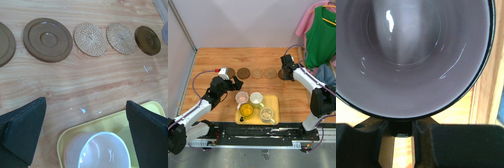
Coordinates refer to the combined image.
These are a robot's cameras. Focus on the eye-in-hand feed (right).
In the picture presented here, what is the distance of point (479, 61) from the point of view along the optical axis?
8.3 centimetres

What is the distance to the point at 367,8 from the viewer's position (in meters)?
0.12

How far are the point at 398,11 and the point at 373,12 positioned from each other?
0.084 ft

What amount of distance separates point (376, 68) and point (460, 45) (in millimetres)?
73

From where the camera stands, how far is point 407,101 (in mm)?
98

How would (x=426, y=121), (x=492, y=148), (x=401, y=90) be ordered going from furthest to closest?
(x=401, y=90) > (x=426, y=121) > (x=492, y=148)

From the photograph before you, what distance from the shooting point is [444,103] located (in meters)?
0.09

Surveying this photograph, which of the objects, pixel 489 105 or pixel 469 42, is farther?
pixel 489 105

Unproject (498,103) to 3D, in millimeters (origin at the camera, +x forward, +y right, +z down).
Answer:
(238, 131, 33)

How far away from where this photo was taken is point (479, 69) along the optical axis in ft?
0.27

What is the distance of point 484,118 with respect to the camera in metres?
0.26

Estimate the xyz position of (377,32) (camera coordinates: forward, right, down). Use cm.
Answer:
(13.3, -4.3, -5.2)

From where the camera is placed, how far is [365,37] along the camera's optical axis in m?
0.12

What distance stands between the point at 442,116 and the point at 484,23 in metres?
0.23

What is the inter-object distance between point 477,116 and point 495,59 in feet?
0.39

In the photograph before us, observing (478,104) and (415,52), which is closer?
(415,52)

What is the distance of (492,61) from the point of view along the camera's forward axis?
230 millimetres
